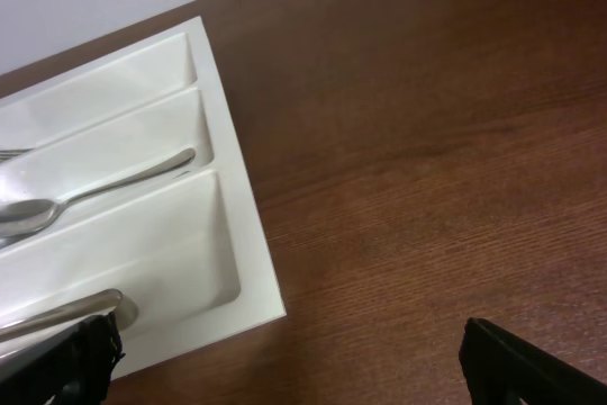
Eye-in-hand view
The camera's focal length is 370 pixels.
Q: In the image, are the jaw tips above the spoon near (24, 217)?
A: no
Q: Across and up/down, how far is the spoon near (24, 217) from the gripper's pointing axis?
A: 22.3 cm left and 6.9 cm down
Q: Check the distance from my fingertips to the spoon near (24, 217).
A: 30.8 cm
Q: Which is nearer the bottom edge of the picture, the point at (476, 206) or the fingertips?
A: the fingertips
